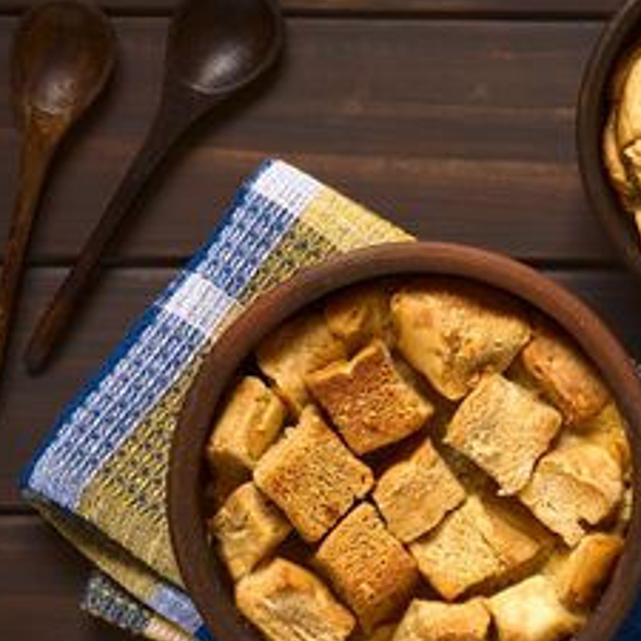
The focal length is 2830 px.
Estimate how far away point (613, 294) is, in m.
0.953
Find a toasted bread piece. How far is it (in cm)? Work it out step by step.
Location: (311, 477)
Opposite edges: (294, 425), (329, 528)
Span in pixels = √((329 − 294)² + (528 − 425)²) = 109 px
Physical span ≈ 3.3 cm
Depth = focal length × physical span / span in pixels = 2830 × 3.3 / 109 = 85.7 cm
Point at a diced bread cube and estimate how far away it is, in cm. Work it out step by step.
Location: (457, 331)
Opposite edges: (391, 317), (522, 346)
Span in pixels = √((522 − 391)² + (346 − 317)²) = 134 px
Physical span ≈ 4.1 cm
Depth = focal length × physical span / span in pixels = 2830 × 4.1 / 134 = 86.6 cm
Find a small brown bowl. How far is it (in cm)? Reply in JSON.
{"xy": [220, 585], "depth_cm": 86.9}
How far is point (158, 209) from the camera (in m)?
0.956
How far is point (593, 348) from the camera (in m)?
0.869
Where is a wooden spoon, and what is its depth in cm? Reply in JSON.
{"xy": [44, 121], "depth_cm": 94.9}
